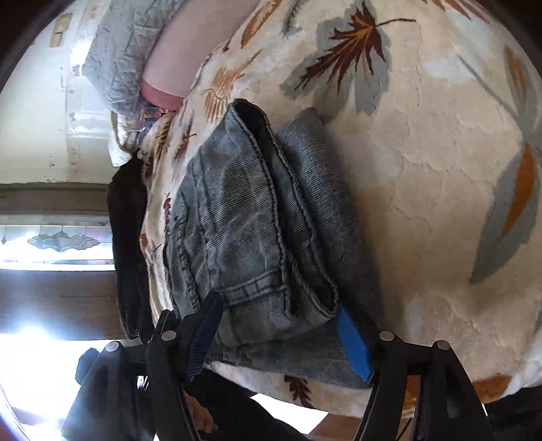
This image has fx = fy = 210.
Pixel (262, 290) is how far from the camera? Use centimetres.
11.5 centimetres
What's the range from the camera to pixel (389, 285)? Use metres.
0.103 metres
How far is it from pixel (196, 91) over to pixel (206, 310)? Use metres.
0.507 metres
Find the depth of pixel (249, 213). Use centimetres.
12.6 centimetres
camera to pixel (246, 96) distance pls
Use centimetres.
21.6 centimetres
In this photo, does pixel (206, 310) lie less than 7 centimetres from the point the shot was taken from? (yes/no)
no
